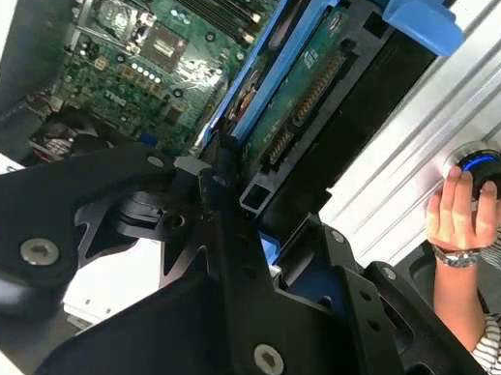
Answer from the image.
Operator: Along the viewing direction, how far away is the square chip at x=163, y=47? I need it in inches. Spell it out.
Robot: Seventeen inches.
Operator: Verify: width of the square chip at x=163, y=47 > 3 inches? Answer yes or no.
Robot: No.
